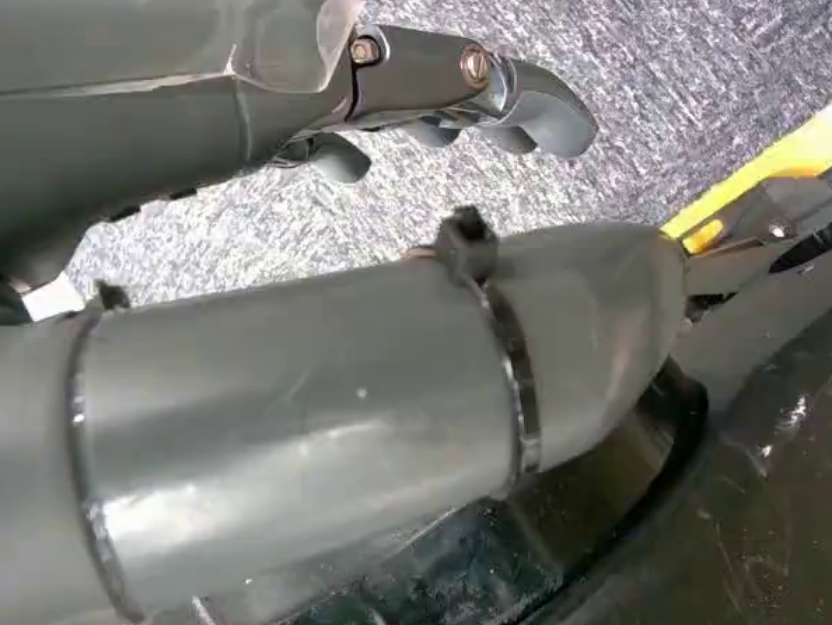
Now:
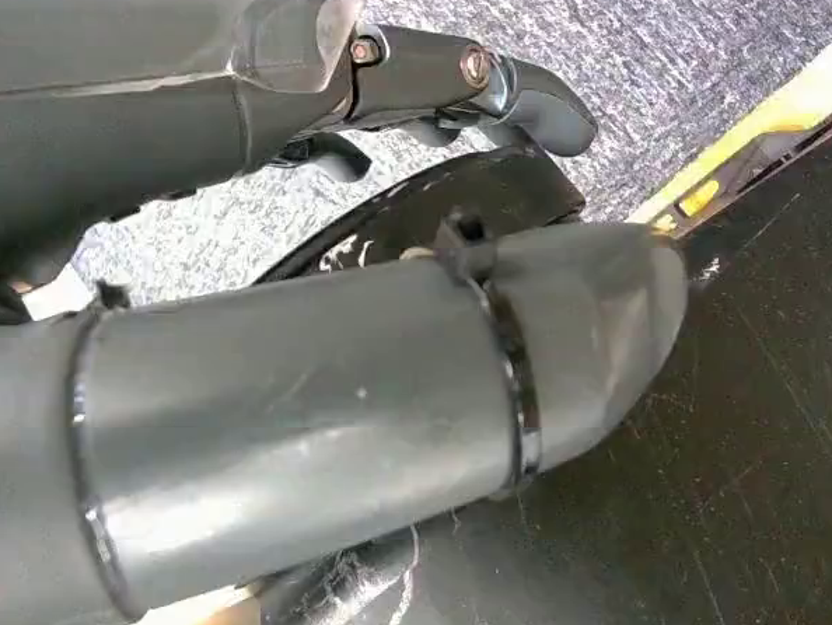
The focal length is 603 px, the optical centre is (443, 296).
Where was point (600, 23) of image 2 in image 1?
[613, 55]
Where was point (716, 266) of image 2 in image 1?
[802, 408]
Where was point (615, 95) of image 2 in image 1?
[624, 128]
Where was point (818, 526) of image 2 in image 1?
out of view
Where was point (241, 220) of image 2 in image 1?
[235, 223]
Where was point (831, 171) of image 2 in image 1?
out of view
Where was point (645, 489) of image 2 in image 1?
out of view
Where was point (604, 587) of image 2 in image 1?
out of view
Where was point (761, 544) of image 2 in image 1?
out of view
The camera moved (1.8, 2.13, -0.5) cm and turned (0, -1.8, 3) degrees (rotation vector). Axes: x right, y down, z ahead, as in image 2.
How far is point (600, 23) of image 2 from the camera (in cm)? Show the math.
In image 1: (613, 55)
Lens distortion: small
Corrected for the turn = (613, 55) rotated by (0, 1.8, -3) degrees = (621, 44)
Parallax in x = 621 - 600 = 21 px
Pixels from centre = 621 - 443 = 178 px
Depth = (focal length * move right - pixels from centre * move ahead) / parallax = (603 * 1.8 - 178 * (-0.5)) / 21 = (1085.4 - (-89)) / 21 = 1174.4 / 21 = 55.9 cm
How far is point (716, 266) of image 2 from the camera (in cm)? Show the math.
In image 1: (802, 408)
Lens distortion: small
Corrected for the turn = (802, 408) rotated by (0, 1.8, -3) degrees = (834, 390)
Parallax in y = 390 - 266 = 124 px
Pixels from centre = 390 - 296 = 94 px
Depth = (focal length * move down - pixels from centre * move ahead) / parallax = (603 * 2.13 - 94 * (-0.5)) / 124 = (1284.39 - (-47)) / 124 = 1331.39 / 124 = 10.7 cm
